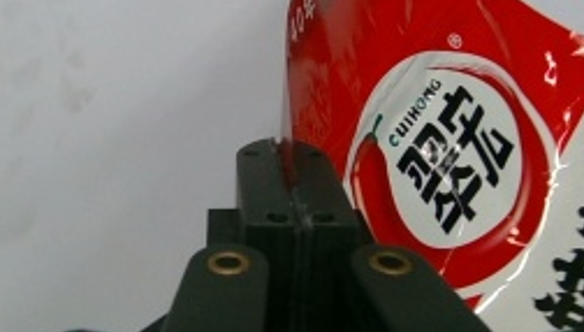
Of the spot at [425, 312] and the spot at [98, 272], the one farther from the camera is the spot at [98, 272].
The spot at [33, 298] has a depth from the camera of 146 millimeters.
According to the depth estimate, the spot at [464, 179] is 169 millimeters from the camera.
